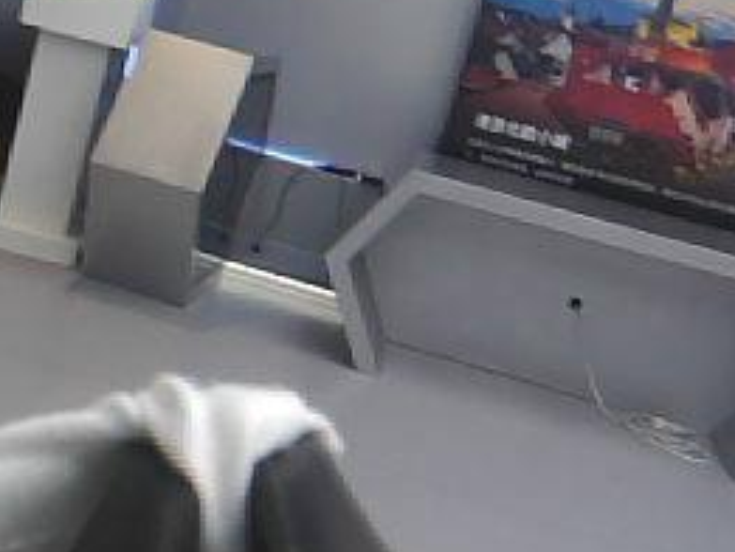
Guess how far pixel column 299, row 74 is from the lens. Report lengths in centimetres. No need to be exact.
Pixel column 299, row 74 sits about 345 cm away.

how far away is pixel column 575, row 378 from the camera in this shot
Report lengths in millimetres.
Close to 3530 mm.

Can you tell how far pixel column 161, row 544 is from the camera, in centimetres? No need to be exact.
It's roughly 10 cm from the lens.

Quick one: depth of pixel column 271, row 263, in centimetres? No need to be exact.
Estimated at 355 cm.

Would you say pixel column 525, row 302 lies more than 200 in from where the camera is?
no

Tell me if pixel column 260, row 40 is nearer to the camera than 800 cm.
yes

